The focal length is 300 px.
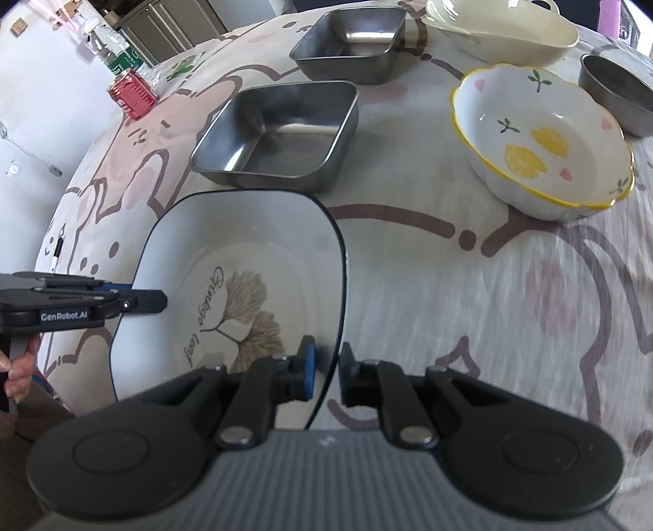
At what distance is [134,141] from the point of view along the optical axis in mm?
386

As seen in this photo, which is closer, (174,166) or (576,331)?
(576,331)

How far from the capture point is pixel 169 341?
0.190 meters

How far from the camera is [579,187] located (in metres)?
0.176

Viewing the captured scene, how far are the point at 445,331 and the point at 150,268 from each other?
0.677ft

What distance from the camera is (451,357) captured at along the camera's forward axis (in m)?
0.170

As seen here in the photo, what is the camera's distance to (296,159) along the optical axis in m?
0.259

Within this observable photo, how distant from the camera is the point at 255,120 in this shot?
0.274m

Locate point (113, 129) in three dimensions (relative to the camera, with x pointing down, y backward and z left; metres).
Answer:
(-0.301, -0.450, 0.433)

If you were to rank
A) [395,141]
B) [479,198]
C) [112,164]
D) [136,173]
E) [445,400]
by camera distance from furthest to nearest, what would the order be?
[112,164], [136,173], [395,141], [479,198], [445,400]

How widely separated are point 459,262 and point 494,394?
0.136 meters

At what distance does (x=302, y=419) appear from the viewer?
0.416 feet

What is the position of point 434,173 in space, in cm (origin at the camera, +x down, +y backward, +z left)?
(-8.1, -21.6, -8.4)

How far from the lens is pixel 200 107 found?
353mm

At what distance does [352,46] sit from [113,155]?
0.422 meters

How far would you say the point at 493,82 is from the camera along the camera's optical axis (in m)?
0.198

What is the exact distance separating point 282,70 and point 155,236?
288 millimetres

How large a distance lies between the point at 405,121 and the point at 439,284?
0.507ft

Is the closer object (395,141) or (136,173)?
(395,141)

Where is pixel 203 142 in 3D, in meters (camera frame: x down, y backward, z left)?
(-0.118, -0.232, 0.108)

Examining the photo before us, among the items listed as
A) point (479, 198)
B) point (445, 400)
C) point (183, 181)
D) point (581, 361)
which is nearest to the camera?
point (445, 400)

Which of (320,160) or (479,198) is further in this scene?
(320,160)

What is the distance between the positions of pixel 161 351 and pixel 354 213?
173mm
